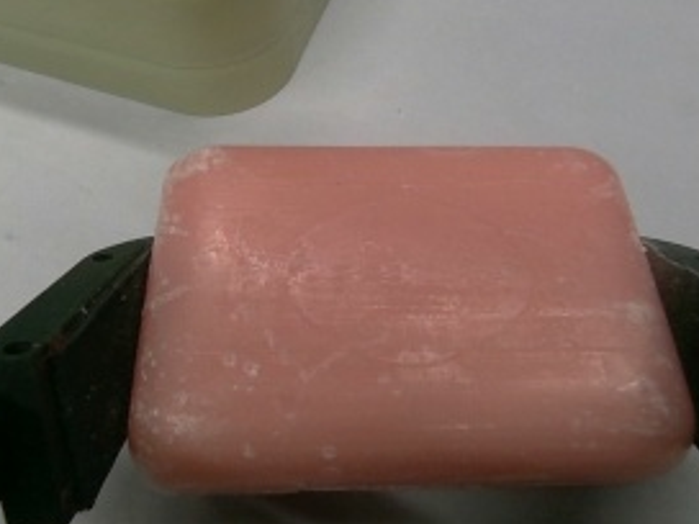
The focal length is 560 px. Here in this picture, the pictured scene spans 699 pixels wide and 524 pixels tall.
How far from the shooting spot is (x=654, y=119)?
135 mm

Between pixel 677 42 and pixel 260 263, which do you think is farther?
pixel 677 42

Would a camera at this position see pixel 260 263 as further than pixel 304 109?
No

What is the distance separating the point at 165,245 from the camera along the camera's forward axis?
74 mm

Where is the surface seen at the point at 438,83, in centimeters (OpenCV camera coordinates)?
(2.2, -4.4, 13.7)

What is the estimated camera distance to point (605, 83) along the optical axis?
0.458ft

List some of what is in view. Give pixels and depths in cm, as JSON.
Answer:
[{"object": "cream soap dish", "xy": [98, 3], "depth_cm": 11.0}, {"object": "pink soap bar", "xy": [407, 324], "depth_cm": 6.7}]

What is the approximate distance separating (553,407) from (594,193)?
0.103ft

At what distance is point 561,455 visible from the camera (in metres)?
0.063

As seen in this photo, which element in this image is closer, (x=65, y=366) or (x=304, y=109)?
(x=65, y=366)

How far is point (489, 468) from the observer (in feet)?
0.208

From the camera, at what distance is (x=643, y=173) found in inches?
5.02

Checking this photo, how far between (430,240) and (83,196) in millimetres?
82

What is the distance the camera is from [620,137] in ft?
0.433

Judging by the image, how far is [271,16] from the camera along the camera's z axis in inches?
4.58

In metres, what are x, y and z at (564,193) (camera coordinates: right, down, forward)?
(0.030, -0.009, 0.077)

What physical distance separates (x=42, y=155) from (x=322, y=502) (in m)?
0.095

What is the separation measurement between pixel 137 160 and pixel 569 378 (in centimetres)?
10.0
